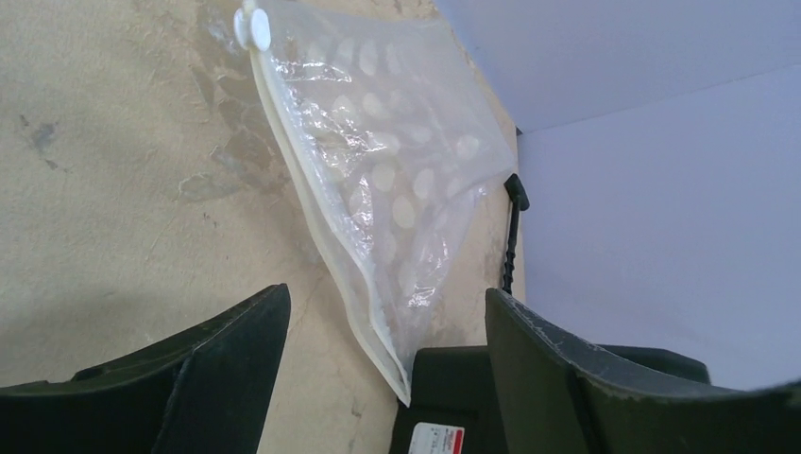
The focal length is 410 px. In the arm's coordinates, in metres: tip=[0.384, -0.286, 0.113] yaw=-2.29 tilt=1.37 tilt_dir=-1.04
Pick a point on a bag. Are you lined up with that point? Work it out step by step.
Bag: at (396, 151)
Where the gripper would land if lowered straight down: (213, 315)
Error right in the image ≈ 0.148 m
Error up in the image ≈ 0.164 m
Image right, in the arm's axes = (cos(yaw), sin(yaw)) = (cos(-2.29), sin(-2.29)) = (-0.659, -0.752)
Image up, in the arm's axes = (-sin(yaw), cos(yaw)) = (0.752, -0.659)
Move = error right × image right + error up × image up = 0.148 × (-0.659, -0.752) + 0.164 × (0.752, -0.659) = (0.026, -0.219) m
Goal = tip + move = (0.384, -0.286) + (0.026, -0.219) = (0.410, -0.505) m
Distance to move = √(0.026² + (-0.219)²) = 0.221 m
Lined up (within 0.02 m)? 0.221 ≥ 0.02, so no
